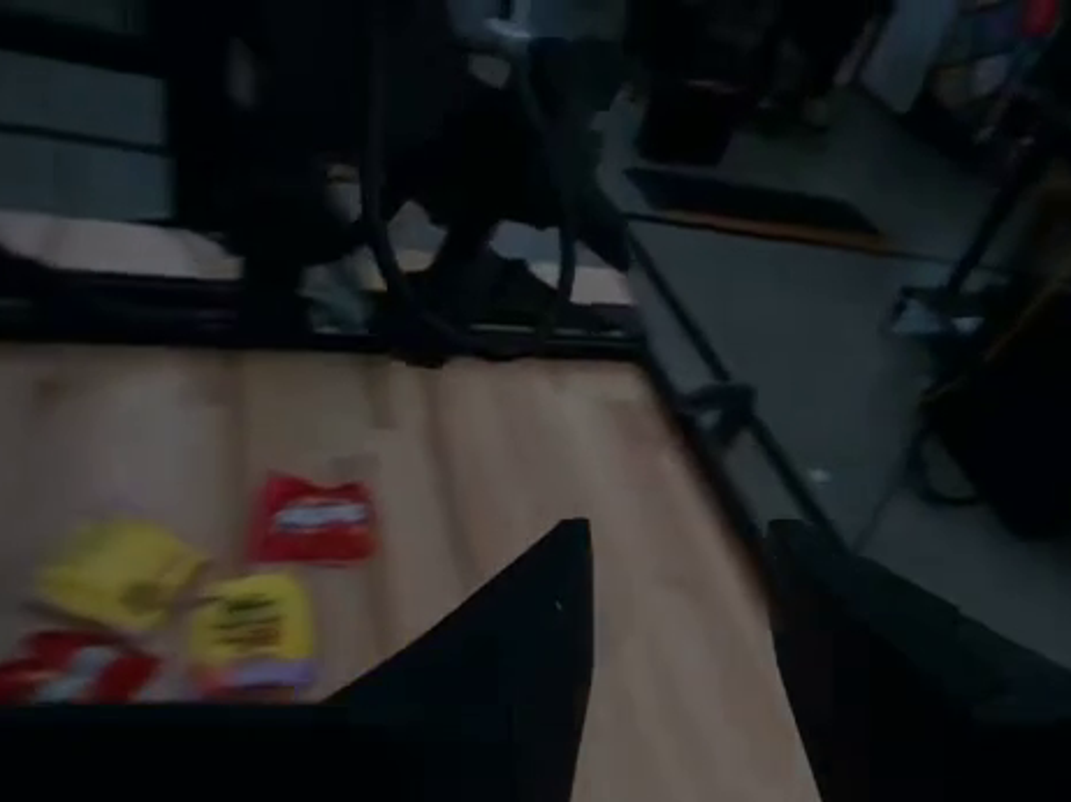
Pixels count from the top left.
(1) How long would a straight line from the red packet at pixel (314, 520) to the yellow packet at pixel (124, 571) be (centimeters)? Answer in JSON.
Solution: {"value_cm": 11.5}
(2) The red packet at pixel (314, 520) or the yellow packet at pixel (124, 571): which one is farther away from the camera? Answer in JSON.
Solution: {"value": "red packet"}
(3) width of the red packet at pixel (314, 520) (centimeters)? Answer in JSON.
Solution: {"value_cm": 7.8}
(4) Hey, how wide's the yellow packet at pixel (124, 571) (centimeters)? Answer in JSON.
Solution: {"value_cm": 7.2}
